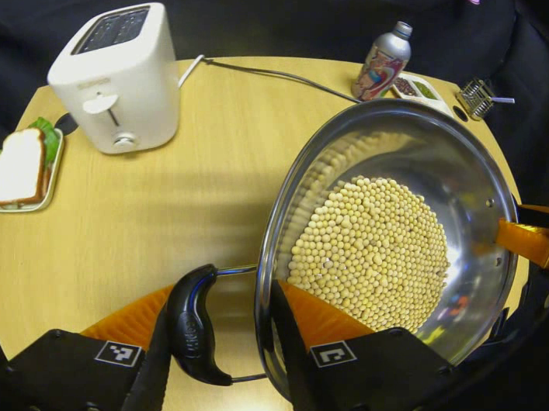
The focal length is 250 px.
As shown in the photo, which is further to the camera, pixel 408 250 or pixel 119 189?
pixel 119 189

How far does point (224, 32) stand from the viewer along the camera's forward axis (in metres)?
0.36

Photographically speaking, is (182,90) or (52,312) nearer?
(52,312)

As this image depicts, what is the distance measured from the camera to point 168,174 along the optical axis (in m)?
0.28

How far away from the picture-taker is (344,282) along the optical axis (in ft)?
0.61

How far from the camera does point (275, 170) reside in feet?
1.00

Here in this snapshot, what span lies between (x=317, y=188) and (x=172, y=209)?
0.547ft

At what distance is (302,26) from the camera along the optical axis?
1.269ft

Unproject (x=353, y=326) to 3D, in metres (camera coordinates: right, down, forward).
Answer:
(0.037, 0.061, 0.095)

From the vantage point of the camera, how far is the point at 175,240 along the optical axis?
25.4 centimetres

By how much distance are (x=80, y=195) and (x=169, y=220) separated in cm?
13.2

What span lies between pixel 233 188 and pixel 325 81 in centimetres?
28.6

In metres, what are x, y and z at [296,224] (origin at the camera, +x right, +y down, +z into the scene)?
(0.016, 0.016, 0.184)

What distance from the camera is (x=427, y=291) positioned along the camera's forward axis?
0.20 meters

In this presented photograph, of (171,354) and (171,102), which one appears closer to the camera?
(171,354)

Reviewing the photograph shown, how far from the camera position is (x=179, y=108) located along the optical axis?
312mm

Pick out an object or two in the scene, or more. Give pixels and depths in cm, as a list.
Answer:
- black handle [192,326]: 10.3 cm
- sandwich plate [22,167]: 19.9 cm

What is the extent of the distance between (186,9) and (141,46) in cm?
26.5
